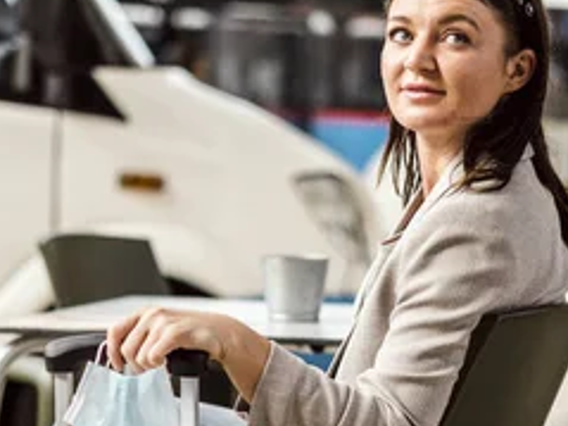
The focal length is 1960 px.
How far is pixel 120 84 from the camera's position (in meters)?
7.36

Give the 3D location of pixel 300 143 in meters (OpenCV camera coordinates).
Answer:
(0.07, -0.27, 7.73)

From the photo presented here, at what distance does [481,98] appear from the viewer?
9.47ft

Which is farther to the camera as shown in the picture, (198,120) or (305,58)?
(305,58)

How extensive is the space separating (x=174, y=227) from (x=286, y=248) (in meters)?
0.49

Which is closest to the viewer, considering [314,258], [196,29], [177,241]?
[314,258]

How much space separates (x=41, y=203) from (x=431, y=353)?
4.63 m

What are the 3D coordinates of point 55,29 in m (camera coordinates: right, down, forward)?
(-0.83, -0.67, 7.17)

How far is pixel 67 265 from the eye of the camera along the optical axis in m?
4.74

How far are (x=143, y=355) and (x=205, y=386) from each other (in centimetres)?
225

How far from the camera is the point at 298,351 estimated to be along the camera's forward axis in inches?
176

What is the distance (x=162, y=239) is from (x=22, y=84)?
0.77 metres

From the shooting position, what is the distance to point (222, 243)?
24.3 ft

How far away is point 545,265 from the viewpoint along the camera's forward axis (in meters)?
2.76

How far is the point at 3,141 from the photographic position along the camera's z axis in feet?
23.2

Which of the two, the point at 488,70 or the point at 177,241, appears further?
the point at 177,241

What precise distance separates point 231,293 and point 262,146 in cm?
61

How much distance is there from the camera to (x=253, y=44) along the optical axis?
17465 mm

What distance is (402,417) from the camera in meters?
2.58

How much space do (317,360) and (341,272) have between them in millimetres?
3384

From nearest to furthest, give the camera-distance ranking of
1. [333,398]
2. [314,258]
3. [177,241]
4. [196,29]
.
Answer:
1. [333,398]
2. [314,258]
3. [177,241]
4. [196,29]

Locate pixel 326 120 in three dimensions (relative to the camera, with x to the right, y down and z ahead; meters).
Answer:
(0.39, -0.84, 17.76)

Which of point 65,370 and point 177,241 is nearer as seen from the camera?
point 65,370
